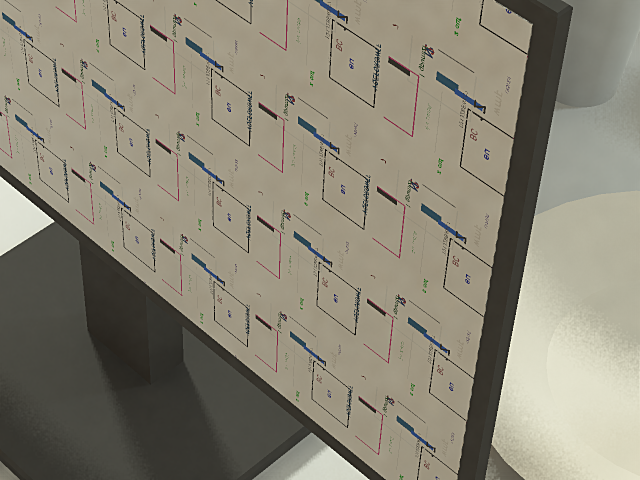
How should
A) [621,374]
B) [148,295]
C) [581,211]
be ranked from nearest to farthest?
[148,295], [621,374], [581,211]

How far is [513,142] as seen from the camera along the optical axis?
0.597 meters

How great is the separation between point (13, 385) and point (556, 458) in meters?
0.305

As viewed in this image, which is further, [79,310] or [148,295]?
[79,310]

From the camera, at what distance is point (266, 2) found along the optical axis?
0.661m

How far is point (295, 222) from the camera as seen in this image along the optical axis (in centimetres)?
73.2

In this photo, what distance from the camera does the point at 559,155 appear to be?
1.113 metres

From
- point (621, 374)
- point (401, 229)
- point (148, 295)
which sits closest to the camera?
point (401, 229)

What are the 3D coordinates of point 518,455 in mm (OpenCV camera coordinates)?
(108, 117, 920)

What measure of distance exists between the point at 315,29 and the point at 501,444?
35.0 cm

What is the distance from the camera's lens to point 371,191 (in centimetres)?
67.7

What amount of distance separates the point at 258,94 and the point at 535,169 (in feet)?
0.480

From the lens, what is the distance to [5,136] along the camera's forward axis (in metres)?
0.902

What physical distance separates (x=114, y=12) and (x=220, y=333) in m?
0.176

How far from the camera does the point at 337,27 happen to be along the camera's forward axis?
63.6 centimetres

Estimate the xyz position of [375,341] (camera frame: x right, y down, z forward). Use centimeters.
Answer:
(2.4, 4.4, 73.5)

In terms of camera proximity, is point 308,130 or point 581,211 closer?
point 308,130

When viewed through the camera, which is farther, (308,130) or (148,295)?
(148,295)

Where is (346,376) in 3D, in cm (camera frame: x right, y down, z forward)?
(1.2, 6.2, 76.9)

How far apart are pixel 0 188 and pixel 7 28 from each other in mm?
254

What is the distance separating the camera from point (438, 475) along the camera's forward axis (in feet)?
2.478

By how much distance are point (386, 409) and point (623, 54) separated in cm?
44.2

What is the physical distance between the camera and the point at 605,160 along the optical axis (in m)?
1.111
